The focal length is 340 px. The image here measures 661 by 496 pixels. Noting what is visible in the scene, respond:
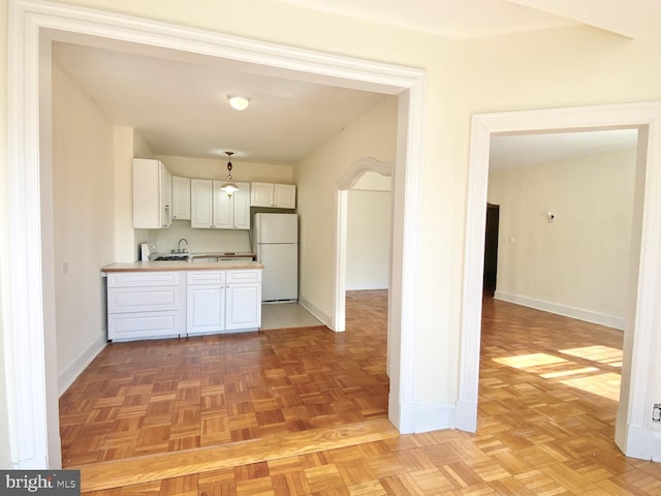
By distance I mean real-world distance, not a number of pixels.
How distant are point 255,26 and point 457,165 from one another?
4.73 feet

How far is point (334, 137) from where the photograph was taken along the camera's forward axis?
14.9 feet

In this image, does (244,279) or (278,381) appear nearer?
(278,381)

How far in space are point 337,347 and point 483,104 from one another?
2.84 metres

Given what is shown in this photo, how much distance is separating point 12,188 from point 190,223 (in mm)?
4773

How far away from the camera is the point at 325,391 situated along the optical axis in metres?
2.82

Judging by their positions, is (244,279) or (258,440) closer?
(258,440)

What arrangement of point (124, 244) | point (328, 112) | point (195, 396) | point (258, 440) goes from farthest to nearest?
point (124, 244) > point (328, 112) > point (195, 396) > point (258, 440)

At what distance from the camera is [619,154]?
4.96m

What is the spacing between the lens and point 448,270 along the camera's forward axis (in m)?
2.24

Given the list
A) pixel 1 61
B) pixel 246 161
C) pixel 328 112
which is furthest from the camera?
pixel 246 161

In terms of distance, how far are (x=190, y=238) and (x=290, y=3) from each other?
5127mm

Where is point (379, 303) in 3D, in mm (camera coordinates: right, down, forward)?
(930, 1048, 6383)

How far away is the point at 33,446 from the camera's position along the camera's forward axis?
5.22ft

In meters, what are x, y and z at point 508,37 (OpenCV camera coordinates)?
(1.13, -1.33, 2.13)

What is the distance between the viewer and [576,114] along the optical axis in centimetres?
202

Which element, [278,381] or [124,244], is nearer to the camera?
[278,381]

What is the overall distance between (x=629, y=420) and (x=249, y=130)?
444cm

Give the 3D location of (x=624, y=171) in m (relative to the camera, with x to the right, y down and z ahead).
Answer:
(4.28, -1.12, 4.90)

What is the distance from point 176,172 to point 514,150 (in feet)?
18.4

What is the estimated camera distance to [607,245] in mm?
5109

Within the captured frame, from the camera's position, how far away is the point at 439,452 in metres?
2.06

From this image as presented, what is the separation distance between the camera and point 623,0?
5.22 ft
